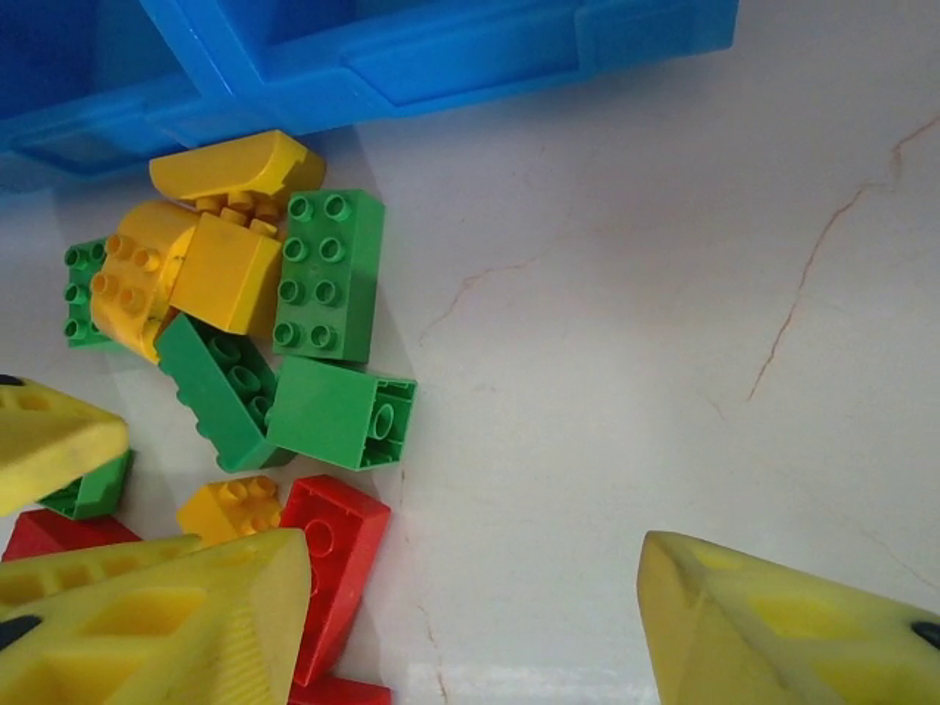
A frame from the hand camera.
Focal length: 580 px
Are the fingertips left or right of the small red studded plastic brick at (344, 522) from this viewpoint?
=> right
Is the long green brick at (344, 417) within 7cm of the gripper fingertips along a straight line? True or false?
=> false
